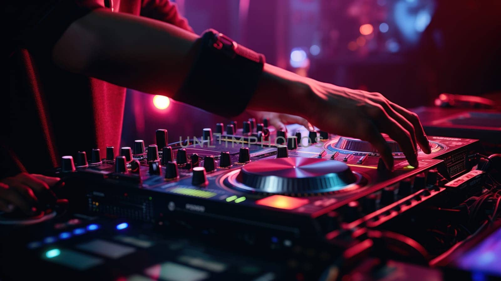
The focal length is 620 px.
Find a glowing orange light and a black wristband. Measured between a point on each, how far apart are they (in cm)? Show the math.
Glowing orange light: at (282, 202), depth ≈ 70.6 cm
Black wristband: at (221, 75), depth ≈ 74.9 cm
Offset in the image plane ≈ 16.4 cm
Depth offset = 74.9 − 70.6 = 4.3 cm
Total distance = √(offset in the image plane² + depth offset²) = √(16.4² + 4.3²) = 17.0 cm
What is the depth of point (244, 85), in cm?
76.2
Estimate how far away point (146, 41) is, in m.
0.744
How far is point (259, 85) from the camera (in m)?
0.780
